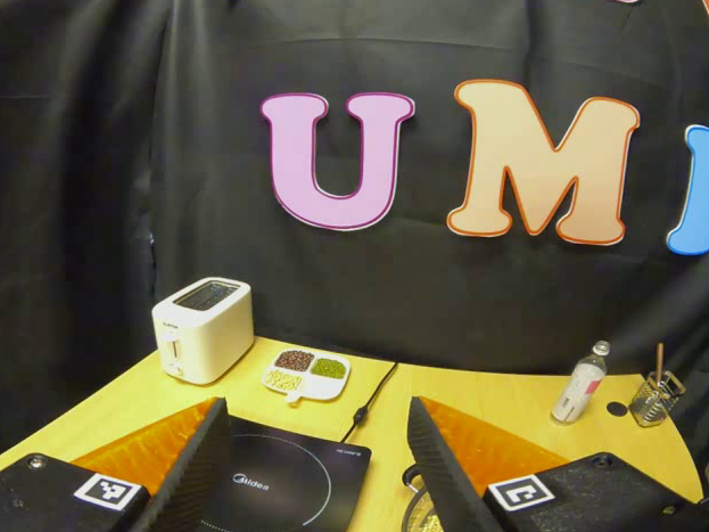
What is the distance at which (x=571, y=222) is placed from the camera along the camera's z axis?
56.0 centimetres

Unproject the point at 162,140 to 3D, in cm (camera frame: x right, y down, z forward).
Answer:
(-45.1, -33.2, 72.4)

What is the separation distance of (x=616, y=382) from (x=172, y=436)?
2.866ft

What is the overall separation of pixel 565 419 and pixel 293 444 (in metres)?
0.469

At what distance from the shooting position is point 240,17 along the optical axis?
59.1 cm

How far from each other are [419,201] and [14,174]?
0.756m

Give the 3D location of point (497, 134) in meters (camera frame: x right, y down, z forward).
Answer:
(0.246, -0.244, 0.543)

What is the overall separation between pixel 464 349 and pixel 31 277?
2.892ft

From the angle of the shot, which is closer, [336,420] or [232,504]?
[232,504]

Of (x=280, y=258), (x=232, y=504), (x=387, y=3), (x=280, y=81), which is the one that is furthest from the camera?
(x=280, y=258)

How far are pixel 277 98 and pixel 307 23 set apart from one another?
192mm

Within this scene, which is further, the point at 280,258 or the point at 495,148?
the point at 280,258

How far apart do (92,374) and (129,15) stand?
98.3 cm

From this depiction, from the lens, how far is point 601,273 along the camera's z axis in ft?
1.913

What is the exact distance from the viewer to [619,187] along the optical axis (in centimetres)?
51.7

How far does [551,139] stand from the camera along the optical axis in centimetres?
52.4

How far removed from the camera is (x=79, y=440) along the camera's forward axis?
38.5 cm

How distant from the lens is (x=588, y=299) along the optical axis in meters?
0.606

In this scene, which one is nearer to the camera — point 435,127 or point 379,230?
point 435,127

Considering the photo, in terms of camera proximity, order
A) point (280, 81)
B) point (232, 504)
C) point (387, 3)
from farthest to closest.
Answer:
point (280, 81)
point (387, 3)
point (232, 504)

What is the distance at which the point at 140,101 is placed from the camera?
2.220ft

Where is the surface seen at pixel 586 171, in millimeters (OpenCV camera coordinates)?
(412, -177, 525)

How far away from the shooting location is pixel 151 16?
589 millimetres
